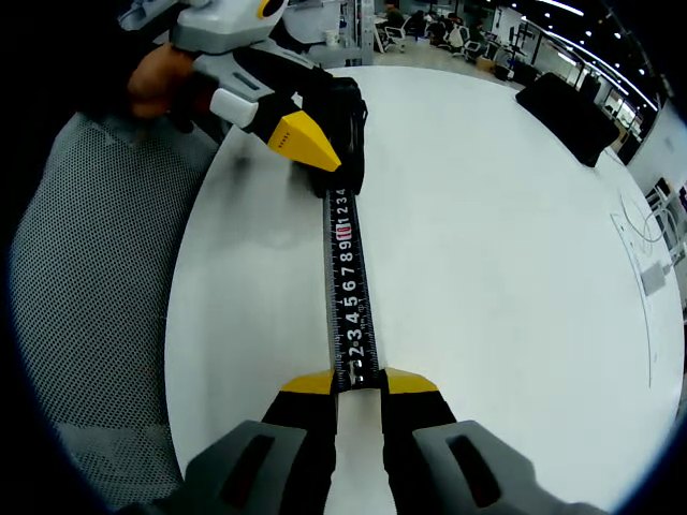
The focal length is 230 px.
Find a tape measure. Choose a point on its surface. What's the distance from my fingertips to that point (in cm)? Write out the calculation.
Where the fingertips would meet: at (358, 368), depth ≈ 12.5 cm
Tape measure: at (354, 349), depth ≈ 11.9 cm
Forward = object depth − fingertip depth = 11.9 − 12.5 = -0.6 cm
Right of the fingertips ≈ -0.3 cm
Down from the fingertips ≈ -1.5 cm
Distance = √(forward² + right² + down²) = √((-0.6)² + (-0.3)² + (-1.5)²) = 1.6 cm
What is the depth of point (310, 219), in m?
0.175
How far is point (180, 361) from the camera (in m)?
0.128
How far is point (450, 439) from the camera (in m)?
0.048
